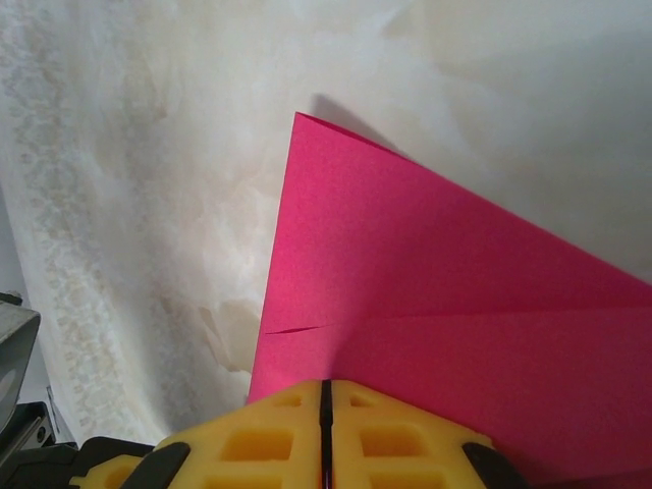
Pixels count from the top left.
whether the paper at (428, 276) is farther from the viewer than the pale worktop at (153, 153)
A. Yes
B. No
Answer: B. No
whether the spot at pixel (262, 75) is farther from the viewer than the spot at pixel (53, 246)
A. No
B. Yes
Answer: A. No
whether the spot at pixel (323, 104) is farther from the viewer than the spot at pixel (293, 351)
A. No
B. Yes
Answer: A. No
whether the spot at pixel (347, 296) is farther from the viewer than the spot at pixel (33, 148)
A. Yes
B. No
Answer: B. No
